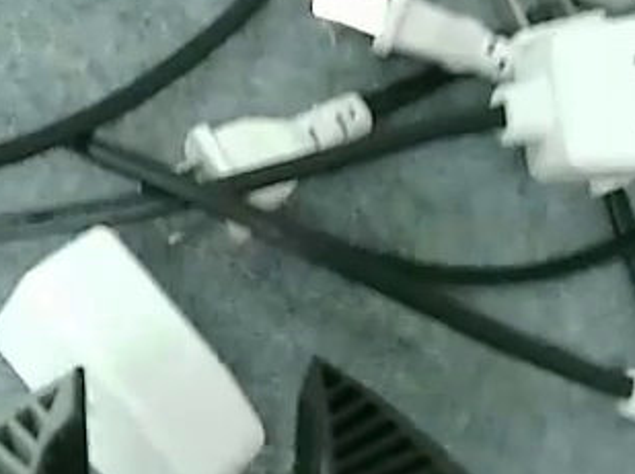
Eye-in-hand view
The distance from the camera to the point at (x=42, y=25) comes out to 8.0 in.
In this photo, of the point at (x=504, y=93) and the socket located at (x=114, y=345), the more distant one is the point at (x=504, y=93).
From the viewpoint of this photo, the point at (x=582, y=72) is 7.5 in away.
